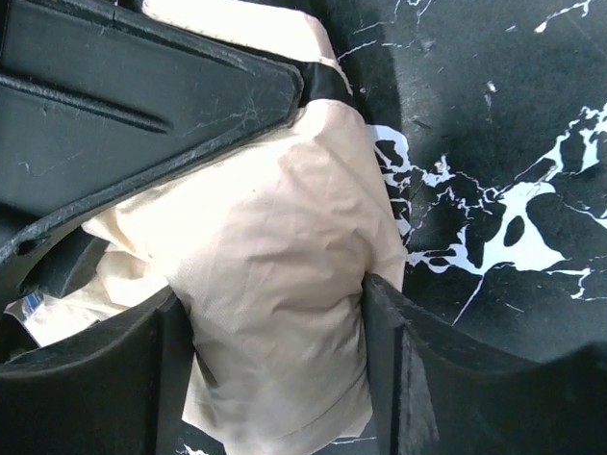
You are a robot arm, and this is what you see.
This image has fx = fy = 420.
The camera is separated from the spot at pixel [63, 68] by 9.9 cm.
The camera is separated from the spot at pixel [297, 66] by 10.4 cm.
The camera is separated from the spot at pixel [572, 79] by 10.8 cm.
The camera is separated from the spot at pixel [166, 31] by 9.7 cm.
